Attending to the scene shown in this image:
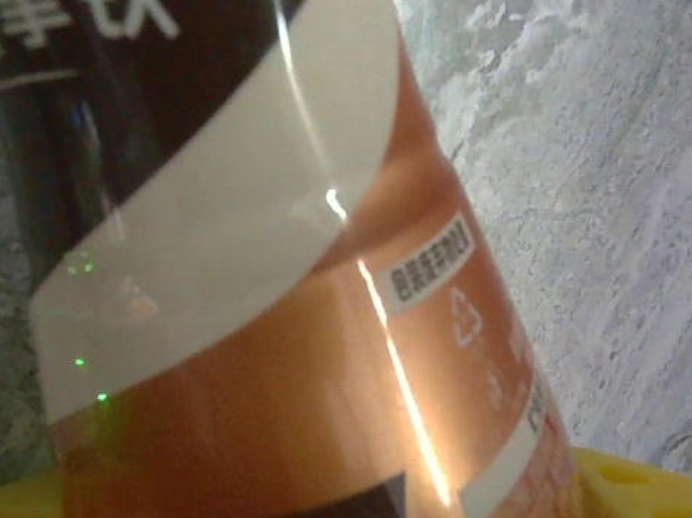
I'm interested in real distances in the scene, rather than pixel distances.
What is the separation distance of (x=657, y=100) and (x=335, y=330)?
9.5 cm

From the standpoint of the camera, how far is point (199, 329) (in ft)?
0.168

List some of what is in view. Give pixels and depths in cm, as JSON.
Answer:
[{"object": "brown-labelled bottle", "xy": [309, 349], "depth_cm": 5.2}]

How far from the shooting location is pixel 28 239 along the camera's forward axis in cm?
5.5

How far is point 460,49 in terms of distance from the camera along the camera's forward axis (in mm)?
89

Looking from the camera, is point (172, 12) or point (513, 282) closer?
point (172, 12)

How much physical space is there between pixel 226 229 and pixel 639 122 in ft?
0.313

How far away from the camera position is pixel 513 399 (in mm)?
61

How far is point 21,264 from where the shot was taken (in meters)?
0.072

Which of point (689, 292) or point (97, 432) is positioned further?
point (689, 292)

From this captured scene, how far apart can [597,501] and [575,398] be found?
0.073 metres

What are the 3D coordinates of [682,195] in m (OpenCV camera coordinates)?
(0.075, -0.014, 0.128)

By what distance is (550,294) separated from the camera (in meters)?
0.120

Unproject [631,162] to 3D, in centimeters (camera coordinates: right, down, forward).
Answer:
(5.8, -2.0, 11.6)

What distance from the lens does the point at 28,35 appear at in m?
0.048

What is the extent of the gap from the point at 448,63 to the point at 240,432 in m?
0.064

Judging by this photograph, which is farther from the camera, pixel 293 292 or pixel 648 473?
pixel 648 473

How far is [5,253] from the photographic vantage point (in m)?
0.070
